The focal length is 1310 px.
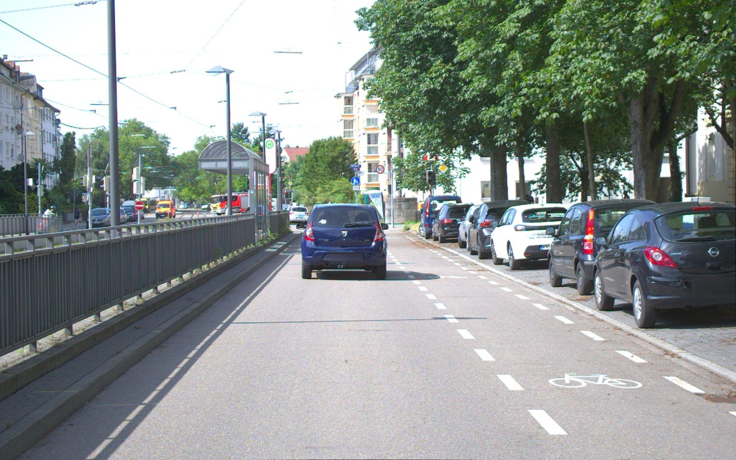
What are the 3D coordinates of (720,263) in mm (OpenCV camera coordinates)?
(4131, 440, 15266)

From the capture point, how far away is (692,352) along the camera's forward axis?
13.6 m

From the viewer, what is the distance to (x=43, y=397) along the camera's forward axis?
9401 millimetres

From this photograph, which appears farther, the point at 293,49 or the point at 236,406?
the point at 293,49

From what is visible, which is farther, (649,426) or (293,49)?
(293,49)

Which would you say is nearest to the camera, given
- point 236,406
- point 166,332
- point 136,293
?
point 236,406

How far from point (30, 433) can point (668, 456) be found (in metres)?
3.90

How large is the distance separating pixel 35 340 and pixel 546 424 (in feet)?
13.4

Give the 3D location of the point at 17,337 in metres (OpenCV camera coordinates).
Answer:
(-2.62, 0.84, 9.89)

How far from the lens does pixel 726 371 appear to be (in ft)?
40.1

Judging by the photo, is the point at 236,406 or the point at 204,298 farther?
the point at 204,298

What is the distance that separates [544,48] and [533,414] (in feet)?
79.0

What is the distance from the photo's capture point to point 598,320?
57.3ft

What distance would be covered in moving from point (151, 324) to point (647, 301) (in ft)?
19.5

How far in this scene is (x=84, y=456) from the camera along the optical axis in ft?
25.8

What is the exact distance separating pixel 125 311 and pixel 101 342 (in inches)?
109

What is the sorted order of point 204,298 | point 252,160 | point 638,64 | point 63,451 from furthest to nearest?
point 252,160 → point 638,64 → point 204,298 → point 63,451

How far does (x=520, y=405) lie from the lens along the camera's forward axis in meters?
10.1

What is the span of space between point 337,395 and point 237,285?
452 inches

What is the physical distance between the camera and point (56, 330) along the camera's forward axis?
11222 millimetres

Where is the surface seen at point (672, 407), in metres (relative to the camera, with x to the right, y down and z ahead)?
(2.37, 1.40, 10.12)

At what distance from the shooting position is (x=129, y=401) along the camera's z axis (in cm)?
993

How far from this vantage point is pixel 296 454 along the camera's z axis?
8.01 meters
